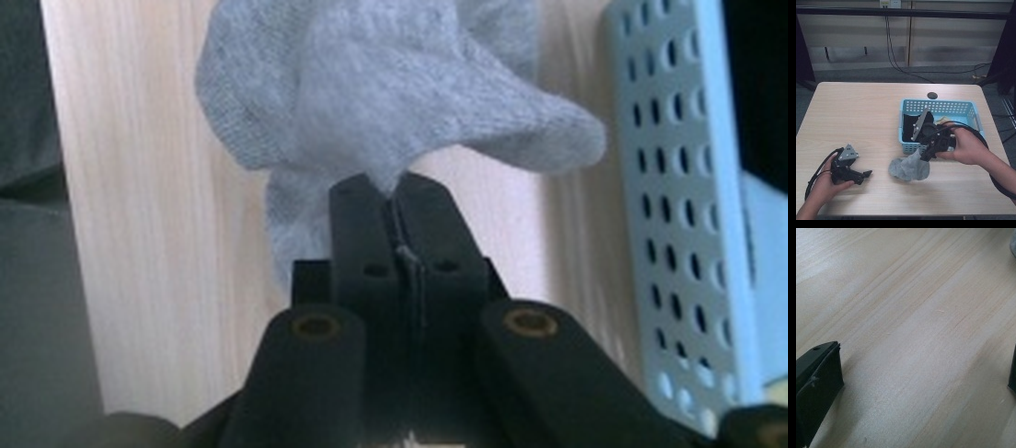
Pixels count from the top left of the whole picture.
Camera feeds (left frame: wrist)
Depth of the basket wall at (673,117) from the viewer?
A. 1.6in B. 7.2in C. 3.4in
B.
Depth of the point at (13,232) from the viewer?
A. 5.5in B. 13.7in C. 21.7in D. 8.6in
B.
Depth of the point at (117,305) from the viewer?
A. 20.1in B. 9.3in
B.
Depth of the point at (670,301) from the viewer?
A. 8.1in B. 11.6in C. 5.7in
A.
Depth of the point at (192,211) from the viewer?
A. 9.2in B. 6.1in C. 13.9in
A.
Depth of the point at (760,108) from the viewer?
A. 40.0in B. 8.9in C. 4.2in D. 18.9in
B.
